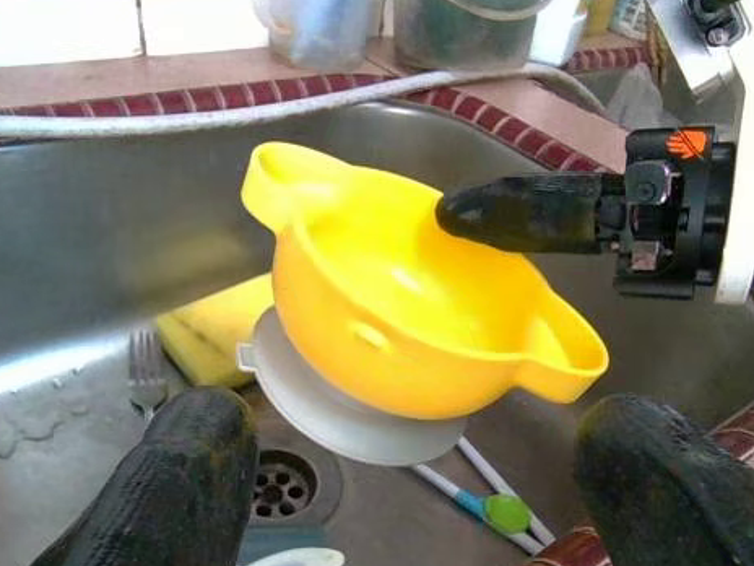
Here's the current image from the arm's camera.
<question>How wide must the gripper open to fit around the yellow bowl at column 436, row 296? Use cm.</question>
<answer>11.7 cm, roughly.</answer>
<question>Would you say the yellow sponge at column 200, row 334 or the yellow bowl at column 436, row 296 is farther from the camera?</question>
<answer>The yellow sponge, it's more distant.</answer>
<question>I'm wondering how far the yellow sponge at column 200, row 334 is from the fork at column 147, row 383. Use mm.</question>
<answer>The distance is about 46 mm.</answer>
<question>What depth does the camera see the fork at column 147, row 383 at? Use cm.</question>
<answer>The camera is 42.3 cm from the fork at column 147, row 383.</answer>
